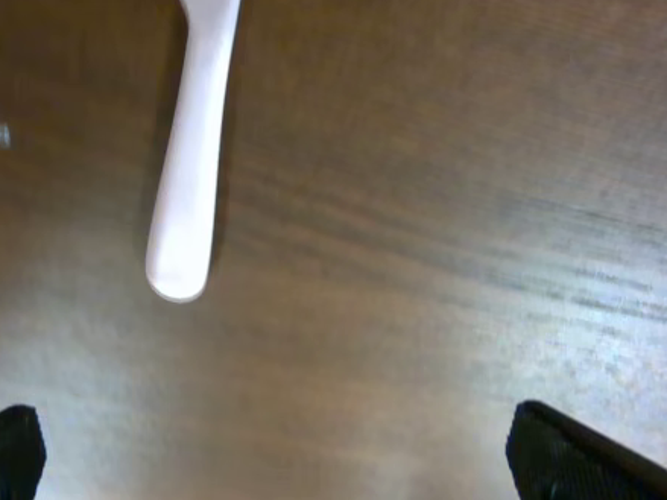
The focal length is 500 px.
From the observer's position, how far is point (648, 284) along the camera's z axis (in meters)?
0.18

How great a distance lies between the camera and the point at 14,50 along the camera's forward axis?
0.436ft

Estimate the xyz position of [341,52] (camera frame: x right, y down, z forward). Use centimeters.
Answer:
(0.2, -5.5, 13.8)

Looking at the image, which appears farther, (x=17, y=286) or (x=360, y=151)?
(x=17, y=286)

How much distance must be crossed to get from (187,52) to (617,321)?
17.5 cm

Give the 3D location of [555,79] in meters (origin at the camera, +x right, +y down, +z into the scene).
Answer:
(0.061, -0.047, 0.144)

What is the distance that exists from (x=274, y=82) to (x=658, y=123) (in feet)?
0.36

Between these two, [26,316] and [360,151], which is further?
[26,316]

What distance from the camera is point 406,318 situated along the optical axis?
0.19 metres

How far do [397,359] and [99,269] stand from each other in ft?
0.39

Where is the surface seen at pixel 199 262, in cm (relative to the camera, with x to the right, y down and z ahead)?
(-4.6, 0.4, 16.5)

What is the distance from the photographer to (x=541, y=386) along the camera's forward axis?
21.0 centimetres

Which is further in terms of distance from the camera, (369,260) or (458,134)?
(369,260)

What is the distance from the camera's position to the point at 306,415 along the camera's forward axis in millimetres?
218

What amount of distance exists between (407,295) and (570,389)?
3.35 inches

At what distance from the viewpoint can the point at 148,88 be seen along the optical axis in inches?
5.53

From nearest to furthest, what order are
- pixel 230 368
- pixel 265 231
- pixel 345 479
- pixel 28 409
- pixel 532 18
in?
pixel 28 409, pixel 532 18, pixel 265 231, pixel 230 368, pixel 345 479

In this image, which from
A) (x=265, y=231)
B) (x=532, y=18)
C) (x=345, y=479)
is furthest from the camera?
(x=345, y=479)

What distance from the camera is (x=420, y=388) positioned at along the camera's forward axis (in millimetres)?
209

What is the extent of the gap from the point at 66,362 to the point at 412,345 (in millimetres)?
145

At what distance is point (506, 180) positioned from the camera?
16.0 cm

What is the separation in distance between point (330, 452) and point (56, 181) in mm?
167

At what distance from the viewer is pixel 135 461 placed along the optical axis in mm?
235
